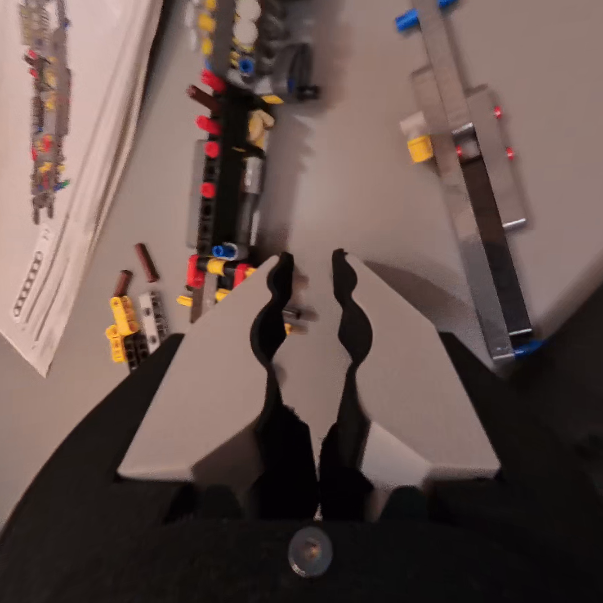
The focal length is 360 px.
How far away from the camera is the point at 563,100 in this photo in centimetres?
12.6

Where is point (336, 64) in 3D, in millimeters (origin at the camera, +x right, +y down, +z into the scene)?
(16, -105, 158)

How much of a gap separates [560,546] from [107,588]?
6.3cm

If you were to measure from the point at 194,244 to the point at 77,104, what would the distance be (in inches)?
4.43

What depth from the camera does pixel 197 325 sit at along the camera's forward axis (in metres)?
0.100

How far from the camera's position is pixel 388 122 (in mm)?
152

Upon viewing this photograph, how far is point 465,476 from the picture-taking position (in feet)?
0.205

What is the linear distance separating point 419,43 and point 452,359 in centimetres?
13.2

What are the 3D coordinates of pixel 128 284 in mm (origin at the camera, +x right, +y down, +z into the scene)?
(-103, -11, 223)

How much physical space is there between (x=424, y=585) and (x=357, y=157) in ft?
0.495

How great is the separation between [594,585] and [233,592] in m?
0.049

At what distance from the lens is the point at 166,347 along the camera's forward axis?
0.092 meters

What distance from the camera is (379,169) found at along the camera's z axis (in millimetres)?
155

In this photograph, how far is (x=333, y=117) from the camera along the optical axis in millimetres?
161

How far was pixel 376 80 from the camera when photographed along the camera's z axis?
0.498 ft

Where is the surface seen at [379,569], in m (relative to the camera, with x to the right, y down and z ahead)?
(0.010, 0.035, 0.048)

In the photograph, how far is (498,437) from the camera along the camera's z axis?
6.8 centimetres
